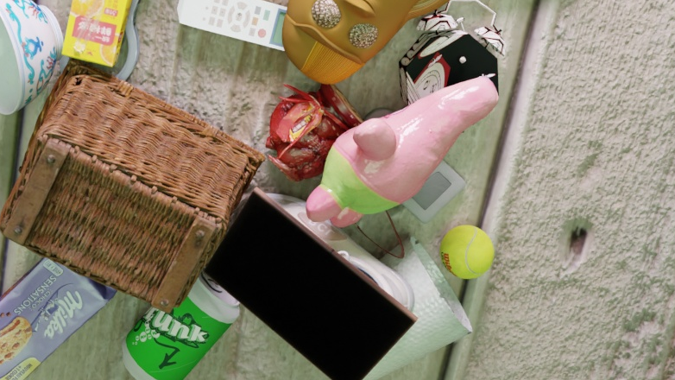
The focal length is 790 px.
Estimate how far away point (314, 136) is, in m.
0.858
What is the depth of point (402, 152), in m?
0.802
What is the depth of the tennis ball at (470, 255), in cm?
97.1
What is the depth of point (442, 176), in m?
0.955
